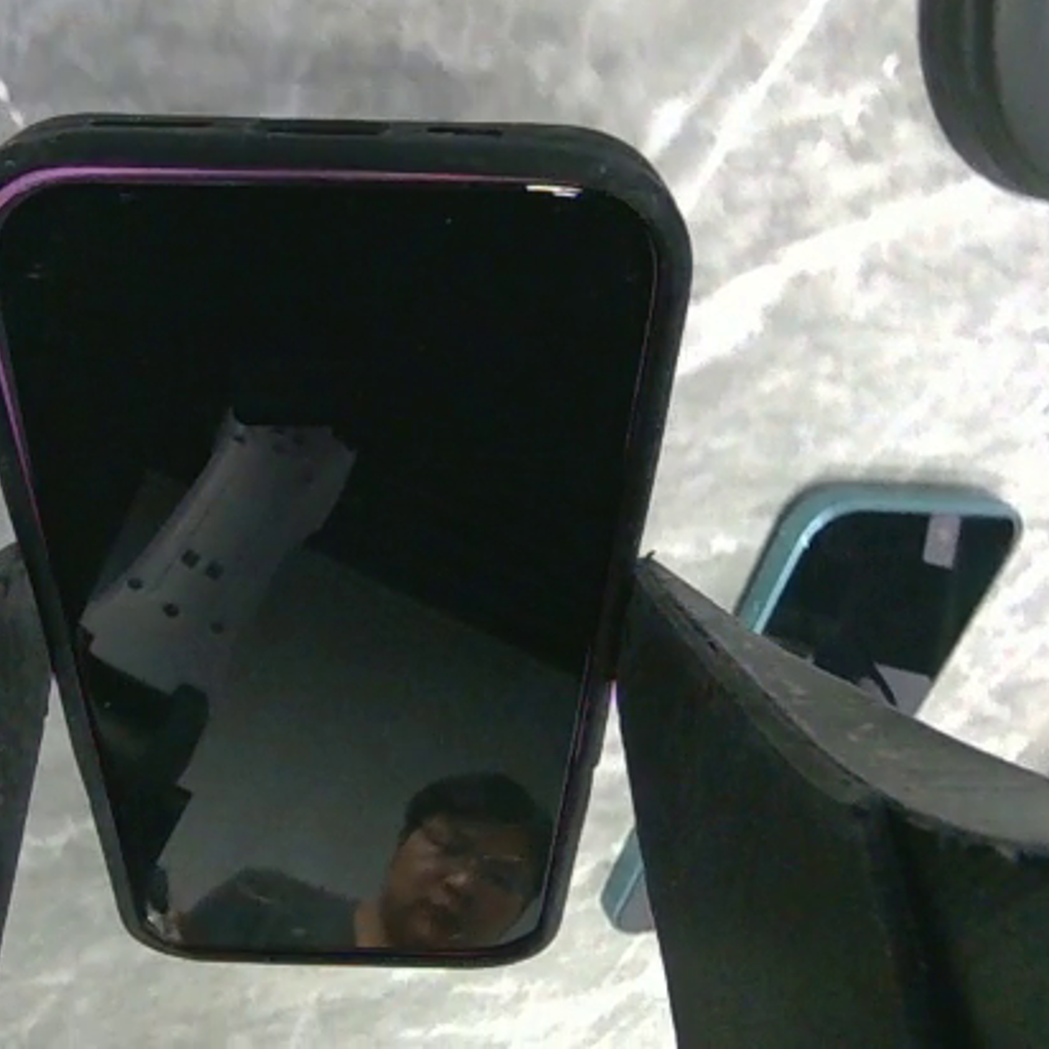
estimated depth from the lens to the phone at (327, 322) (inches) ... 5
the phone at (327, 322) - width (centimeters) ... 7
